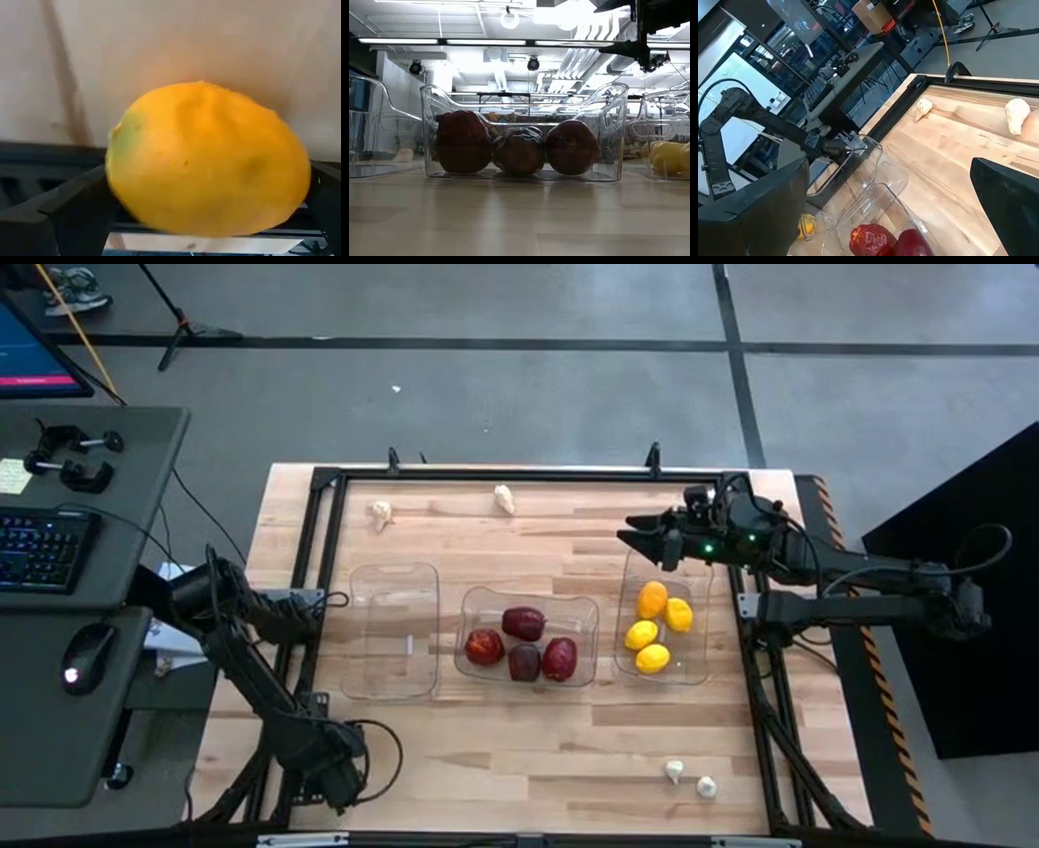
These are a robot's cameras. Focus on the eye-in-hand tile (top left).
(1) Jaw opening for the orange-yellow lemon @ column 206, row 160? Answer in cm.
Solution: 5.4
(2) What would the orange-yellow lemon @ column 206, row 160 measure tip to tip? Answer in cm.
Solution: 7.7
